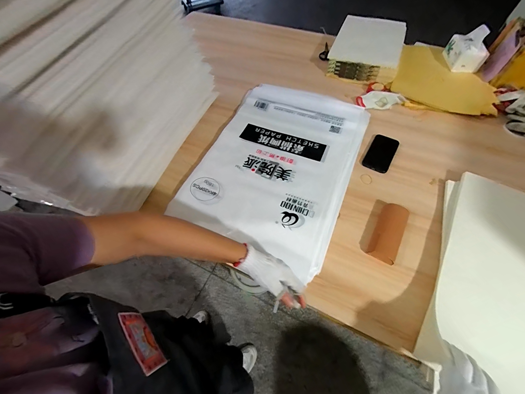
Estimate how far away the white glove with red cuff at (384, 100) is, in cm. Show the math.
Opposite edges: (356, 98), (406, 100)
True span ≈ 18.4 cm
Apparent span = √((406 − 356)² + (100 − 98)²) = 50 px
Focal length ≈ 230 px
Distance = focal length × true span / apparent span = 230 × 18.4 / 50 = 84.6 cm
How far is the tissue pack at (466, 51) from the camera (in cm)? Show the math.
Opposite edges: (474, 28), (474, 72)
True span ≈ 16.7 cm
Apparent span = 72 − 28 = 44 px
Distance = focal length × true span / apparent span = 230 × 16.7 / 44 = 87.3 cm
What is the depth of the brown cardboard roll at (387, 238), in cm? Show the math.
Opposite edges: (397, 204), (379, 260)
True span ≈ 15.1 cm
Apparent span = √((397 − 379)² + (260 − 204)²) = 59 px
Distance = focal length × true span / apparent span = 230 × 15.1 / 59 = 58.9 cm
